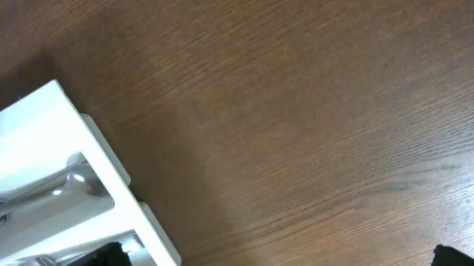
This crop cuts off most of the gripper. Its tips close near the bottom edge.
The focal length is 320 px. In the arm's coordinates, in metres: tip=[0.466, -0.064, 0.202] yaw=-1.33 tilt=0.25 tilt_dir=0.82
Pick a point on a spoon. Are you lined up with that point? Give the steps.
Spoon: at (76, 178)
Spot straight below the gripper: (310, 132)
Error right in the picture ≈ -0.253 m
Error up in the picture ≈ -0.058 m
Picture right, in the arm's axes = (cos(yaw), sin(yaw)) = (cos(-1.33), sin(-1.33)) = (0.238, -0.971)
Picture up, in the arm's axes = (-sin(yaw), cos(yaw)) = (0.971, 0.238)
Move = error right × picture right + error up × picture up = -0.253 × (0.238, -0.971) + (-0.058) × (0.971, 0.238) = (-0.117, 0.232) m
New position = tip + move = (0.466, -0.064) + (-0.117, 0.232) = (0.349, 0.168) m
Length of the move = √((-0.117)² + 0.232²) = 0.260 m
Lined up (within 0.02 m)? 0.260 ≥ 0.02, so no
